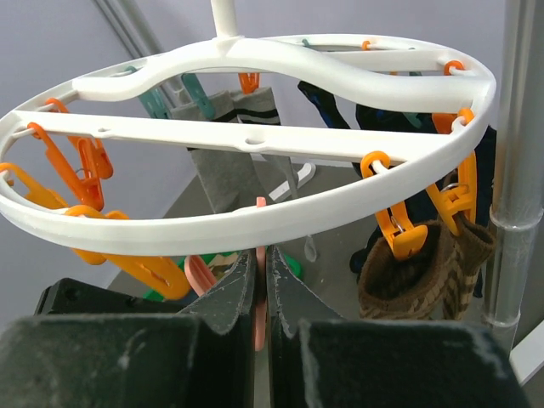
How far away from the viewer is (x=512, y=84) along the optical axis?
0.411 ft

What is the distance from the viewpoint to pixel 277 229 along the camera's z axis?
13.8 cm

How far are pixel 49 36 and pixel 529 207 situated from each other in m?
0.896

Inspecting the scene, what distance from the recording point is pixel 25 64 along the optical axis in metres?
0.683

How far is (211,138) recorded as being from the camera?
0.182 metres

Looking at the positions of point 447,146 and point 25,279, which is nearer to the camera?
point 447,146

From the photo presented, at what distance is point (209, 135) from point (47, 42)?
75.9 centimetres

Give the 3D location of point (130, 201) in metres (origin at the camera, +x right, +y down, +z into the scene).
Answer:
(-0.397, -0.016, 0.931)

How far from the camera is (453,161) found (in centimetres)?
15.2

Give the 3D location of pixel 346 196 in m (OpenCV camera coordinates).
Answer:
(0.031, -0.004, 0.137)

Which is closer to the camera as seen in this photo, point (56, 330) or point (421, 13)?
point (56, 330)

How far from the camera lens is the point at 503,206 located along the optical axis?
15.9cm

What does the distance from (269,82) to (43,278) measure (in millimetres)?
696

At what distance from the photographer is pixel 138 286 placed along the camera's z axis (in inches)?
30.89

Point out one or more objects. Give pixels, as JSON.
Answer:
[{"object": "brown sock", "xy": [416, 272]}, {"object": "pink clip", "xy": [261, 297]}, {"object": "white ring hanger", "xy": [256, 224]}]

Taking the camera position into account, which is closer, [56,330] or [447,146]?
[56,330]

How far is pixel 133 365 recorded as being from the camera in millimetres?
31

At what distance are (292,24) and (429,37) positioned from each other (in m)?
0.241
